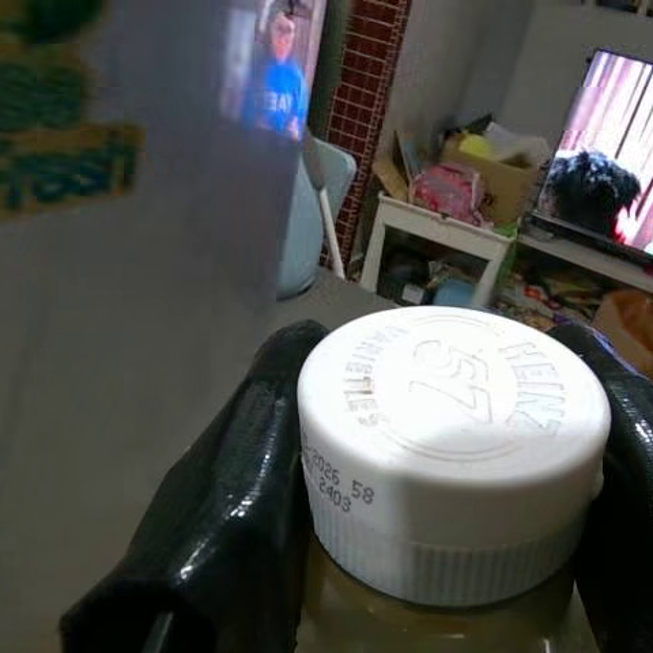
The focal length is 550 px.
the white screw cap @ (455, 434) breadth - 3.4 cm
the white screw cap @ (455, 434) depth value - 5.9 cm
